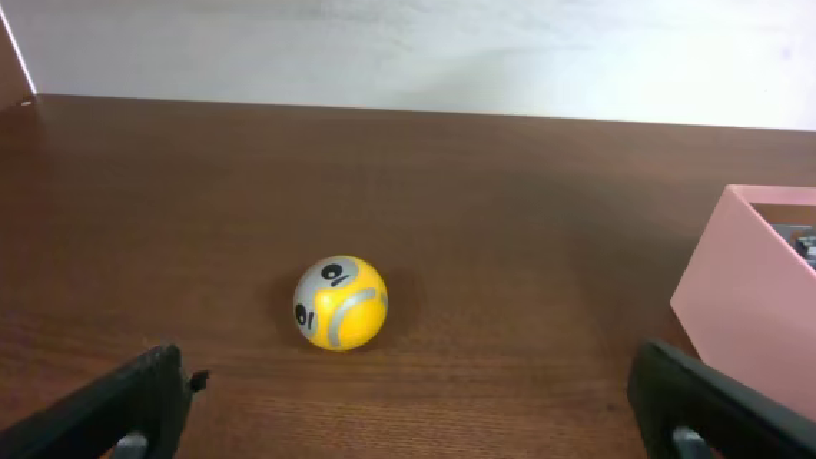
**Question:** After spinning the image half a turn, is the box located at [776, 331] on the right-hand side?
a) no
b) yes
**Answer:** a

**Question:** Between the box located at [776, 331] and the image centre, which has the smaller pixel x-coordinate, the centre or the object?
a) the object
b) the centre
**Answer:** b

